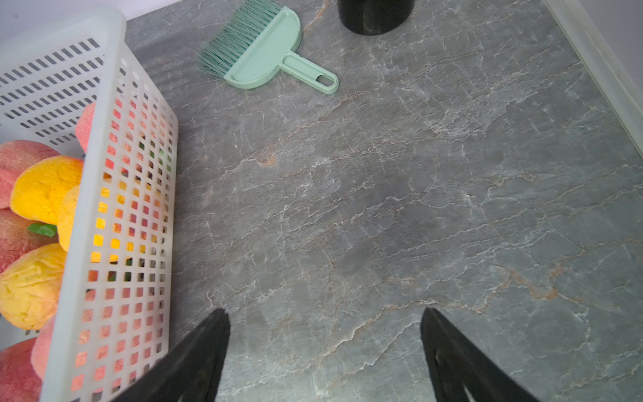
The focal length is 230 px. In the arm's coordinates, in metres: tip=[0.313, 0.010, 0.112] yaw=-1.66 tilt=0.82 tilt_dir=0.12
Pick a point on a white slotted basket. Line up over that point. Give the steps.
White slotted basket: pixel (70, 64)
Spot straight below the gripper: (349, 302)
Error right in the image ≈ -0.270 m
Error up in the image ≈ 0.207 m
Image right, in the arm's axes = (cos(yaw), sin(yaw)) = (cos(-1.66), sin(-1.66)) = (-0.089, -0.996)
Image up, in the arm's axes = (-sin(yaw), cos(yaw)) = (0.996, -0.089)
Move = error right * image right + error up * image up = -0.270 * (-0.089, -0.996) + 0.207 * (0.996, -0.089) = (0.230, 0.250) m
New position = tip + move = (0.313, 0.010) + (0.230, 0.250) = (0.543, 0.260) m
Length of the move = sqrt(0.230^2 + 0.250^2) = 0.340 m
Lined up before the move (within 0.02 m)? 0.340 >= 0.02, so no
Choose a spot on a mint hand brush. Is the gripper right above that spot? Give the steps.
Mint hand brush: pixel (253, 48)
Spot straight below the gripper: (349, 302)
Error right in the image ≈ -0.113 m
Error up in the image ≈ 0.273 m
Image right, in the arm's axes = (cos(yaw), sin(yaw)) = (cos(-1.66), sin(-1.66)) = (-0.089, -0.996)
Image up, in the arm's axes = (-sin(yaw), cos(yaw)) = (0.996, -0.089)
Move = error right * image right + error up * image up = -0.113 * (-0.089, -0.996) + 0.273 * (0.996, -0.089) = (0.282, 0.088) m
New position = tip + move = (0.313, 0.010) + (0.282, 0.088) = (0.595, 0.098) m
Length of the move = sqrt(0.282^2 + 0.088^2) = 0.295 m
Lined up (within 0.02 m)? 0.295 >= 0.02, so no
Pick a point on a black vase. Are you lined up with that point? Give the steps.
Black vase: pixel (369, 17)
Spot straight below the gripper: (349, 302)
Error right in the image ≈ 0.031 m
Error up in the image ≈ 0.272 m
Image right, in the arm's axes = (cos(yaw), sin(yaw)) = (cos(-1.66), sin(-1.66)) = (-0.089, -0.996)
Image up, in the arm's axes = (-sin(yaw), cos(yaw)) = (0.996, -0.089)
Move = error right * image right + error up * image up = 0.031 * (-0.089, -0.996) + 0.272 * (0.996, -0.089) = (0.268, -0.055) m
New position = tip + move = (0.313, 0.010) + (0.268, -0.055) = (0.581, -0.045) m
Length of the move = sqrt(0.268^2 + (-0.055)^2) = 0.274 m
Lined up (within 0.02 m)? 0.274 >= 0.02, so no
